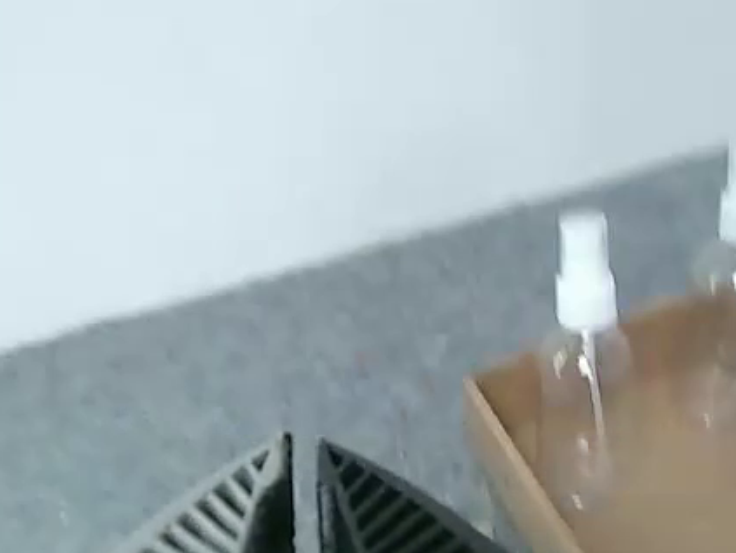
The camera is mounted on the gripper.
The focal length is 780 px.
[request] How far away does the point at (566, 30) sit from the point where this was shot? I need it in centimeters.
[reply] 48.8
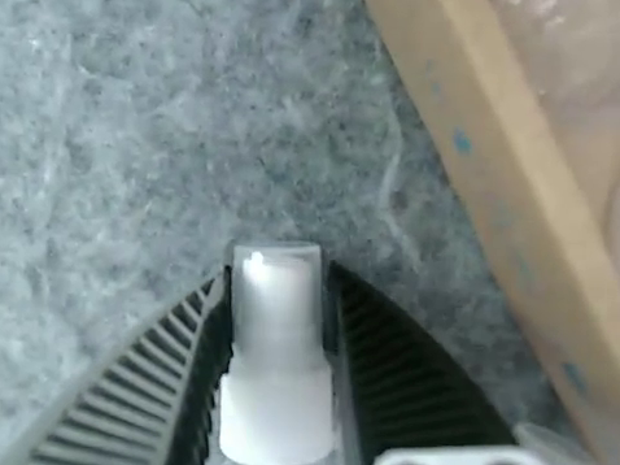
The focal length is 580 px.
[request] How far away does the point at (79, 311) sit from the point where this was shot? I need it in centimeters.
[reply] 13.9
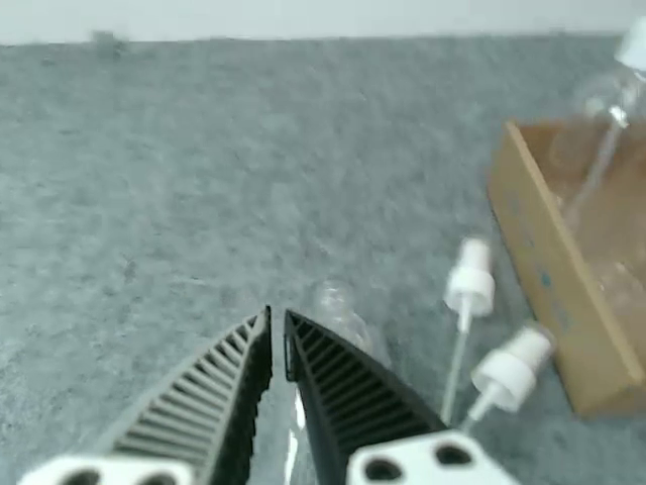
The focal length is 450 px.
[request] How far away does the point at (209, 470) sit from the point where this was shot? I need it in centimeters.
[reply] 7.5
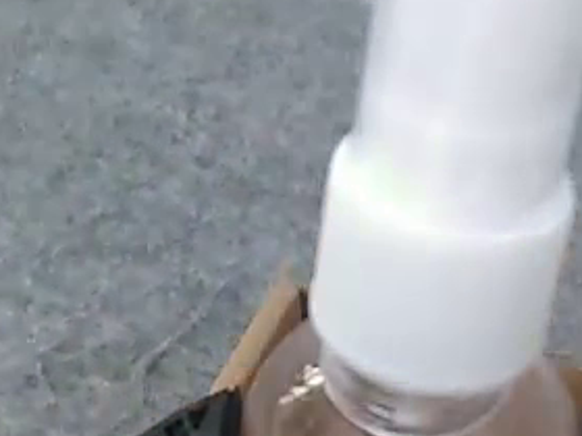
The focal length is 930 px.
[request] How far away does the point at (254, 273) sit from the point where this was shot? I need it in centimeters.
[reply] 35.6
